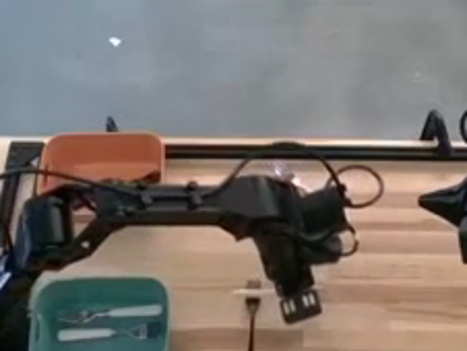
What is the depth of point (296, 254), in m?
0.925
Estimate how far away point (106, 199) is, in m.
0.734
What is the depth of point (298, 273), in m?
0.960
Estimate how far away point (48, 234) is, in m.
0.738
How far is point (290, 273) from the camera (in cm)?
95.2
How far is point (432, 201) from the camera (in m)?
0.875
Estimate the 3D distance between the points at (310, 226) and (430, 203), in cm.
16.4
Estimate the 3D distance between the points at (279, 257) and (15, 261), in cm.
34.2
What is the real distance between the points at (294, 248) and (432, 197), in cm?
20.0
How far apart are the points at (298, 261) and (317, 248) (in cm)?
3.2
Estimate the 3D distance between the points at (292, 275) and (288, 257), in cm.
4.8
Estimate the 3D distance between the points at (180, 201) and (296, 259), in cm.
22.6
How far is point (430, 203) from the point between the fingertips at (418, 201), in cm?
2.3
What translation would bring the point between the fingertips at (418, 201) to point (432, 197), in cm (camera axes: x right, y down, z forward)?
1.5, -0.4, -1.8
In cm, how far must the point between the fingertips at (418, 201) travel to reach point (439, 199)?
3.5
